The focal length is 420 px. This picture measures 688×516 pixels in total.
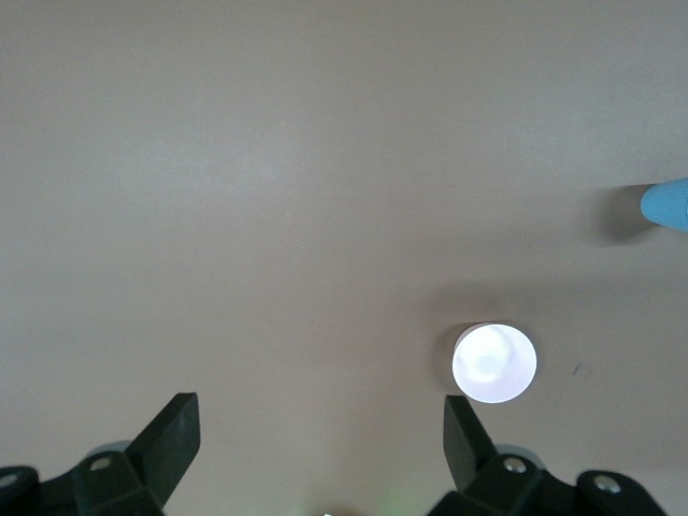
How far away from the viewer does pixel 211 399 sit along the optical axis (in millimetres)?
666

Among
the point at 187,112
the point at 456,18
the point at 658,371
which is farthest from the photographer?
the point at 658,371

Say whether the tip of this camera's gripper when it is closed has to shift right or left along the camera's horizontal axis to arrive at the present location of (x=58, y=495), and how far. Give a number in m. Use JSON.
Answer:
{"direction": "left", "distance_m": 0.060}

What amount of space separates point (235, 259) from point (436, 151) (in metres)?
0.332

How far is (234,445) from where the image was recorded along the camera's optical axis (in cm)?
67.9

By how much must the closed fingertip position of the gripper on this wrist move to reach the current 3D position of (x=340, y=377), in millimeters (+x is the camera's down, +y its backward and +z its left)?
(118, -487, 1)

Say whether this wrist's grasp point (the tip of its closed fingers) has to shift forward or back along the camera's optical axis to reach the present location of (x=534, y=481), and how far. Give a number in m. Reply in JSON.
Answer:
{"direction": "back", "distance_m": 0.065}

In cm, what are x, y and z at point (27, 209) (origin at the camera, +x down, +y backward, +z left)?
(-8.1, -62.3, 48.3)

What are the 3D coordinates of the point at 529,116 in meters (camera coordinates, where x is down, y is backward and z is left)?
(-0.202, -0.572, -0.251)

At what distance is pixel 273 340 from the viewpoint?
2.114 feet

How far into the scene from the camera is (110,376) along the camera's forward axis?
66.7cm

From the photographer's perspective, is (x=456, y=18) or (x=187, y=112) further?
(x=187, y=112)

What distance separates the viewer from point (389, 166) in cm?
59.1

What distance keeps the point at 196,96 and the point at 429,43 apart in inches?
13.04

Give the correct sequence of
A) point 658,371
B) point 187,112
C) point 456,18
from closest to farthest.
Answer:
1. point 456,18
2. point 187,112
3. point 658,371

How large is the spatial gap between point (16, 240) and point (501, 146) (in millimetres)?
735

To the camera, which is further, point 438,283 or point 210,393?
point 210,393

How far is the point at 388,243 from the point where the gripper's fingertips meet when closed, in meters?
0.461

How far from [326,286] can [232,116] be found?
27.8 cm

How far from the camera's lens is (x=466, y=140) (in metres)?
0.581

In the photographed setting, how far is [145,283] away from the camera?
63.6 cm

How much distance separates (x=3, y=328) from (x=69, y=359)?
113mm

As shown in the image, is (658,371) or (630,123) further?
(658,371)

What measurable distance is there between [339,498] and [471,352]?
331mm

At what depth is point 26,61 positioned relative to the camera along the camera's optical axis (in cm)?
58.6

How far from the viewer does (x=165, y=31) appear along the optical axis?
0.571m

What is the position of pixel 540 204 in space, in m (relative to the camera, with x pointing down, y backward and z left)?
(-0.083, -0.592, -0.275)
